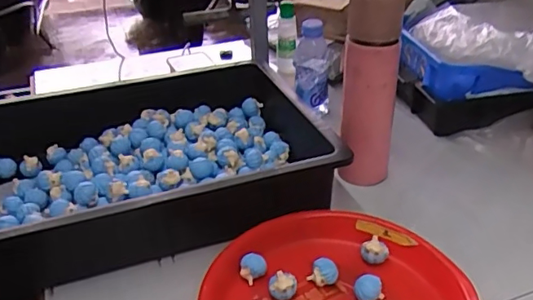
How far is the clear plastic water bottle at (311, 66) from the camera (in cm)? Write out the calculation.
Edges: (317, 18), (317, 113)
True span ≈ 14.8 cm
Span in the image = 113 - 18 = 95 px
Focal length ≈ 530 px
Depth = focal length × true span / span in the image = 530 × 14.8 / 95 = 82.6 cm
